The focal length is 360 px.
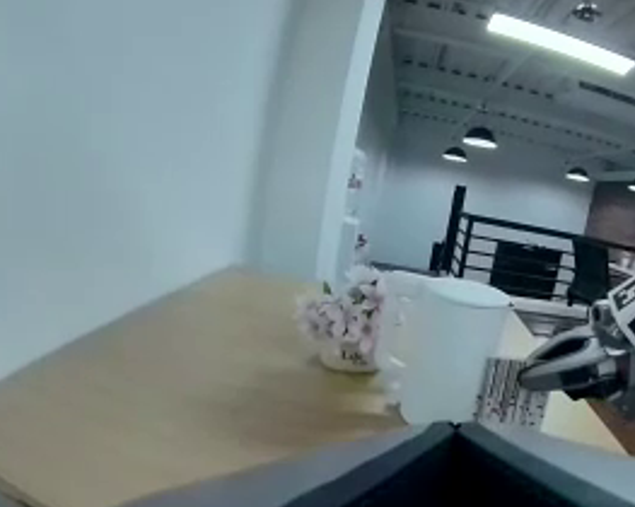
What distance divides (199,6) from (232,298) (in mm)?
683

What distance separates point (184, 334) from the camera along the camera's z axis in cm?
73.6

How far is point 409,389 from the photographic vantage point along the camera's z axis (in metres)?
0.531

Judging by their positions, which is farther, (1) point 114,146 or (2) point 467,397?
(1) point 114,146

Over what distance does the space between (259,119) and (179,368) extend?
2.885 ft

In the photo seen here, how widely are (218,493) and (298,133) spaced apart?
140.8cm

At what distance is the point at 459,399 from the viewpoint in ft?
1.581

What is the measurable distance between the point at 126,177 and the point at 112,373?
1.155ft

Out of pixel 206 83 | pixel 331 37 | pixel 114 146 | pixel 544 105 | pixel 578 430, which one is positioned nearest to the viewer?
pixel 578 430

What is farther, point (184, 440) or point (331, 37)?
point (331, 37)

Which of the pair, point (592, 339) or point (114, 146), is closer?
point (592, 339)

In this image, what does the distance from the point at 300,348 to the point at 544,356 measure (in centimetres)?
48.1

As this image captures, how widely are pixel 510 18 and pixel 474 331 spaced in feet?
7.056

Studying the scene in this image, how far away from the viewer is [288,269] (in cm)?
148.5

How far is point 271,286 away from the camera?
3.539 ft

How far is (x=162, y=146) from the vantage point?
78.7 cm

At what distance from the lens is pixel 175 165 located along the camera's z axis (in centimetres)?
84.7

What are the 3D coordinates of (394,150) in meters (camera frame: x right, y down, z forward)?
(0.779, -1.091, 3.719)

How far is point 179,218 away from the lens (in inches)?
35.92

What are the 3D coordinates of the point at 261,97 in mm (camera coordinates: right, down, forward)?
(-204, -516, 1209)

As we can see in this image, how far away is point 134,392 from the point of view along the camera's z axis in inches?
21.43

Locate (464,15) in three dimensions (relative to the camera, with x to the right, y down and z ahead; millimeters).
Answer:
(1151, -2088, 2613)

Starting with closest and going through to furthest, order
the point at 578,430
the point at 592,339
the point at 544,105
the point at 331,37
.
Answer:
the point at 592,339, the point at 578,430, the point at 331,37, the point at 544,105
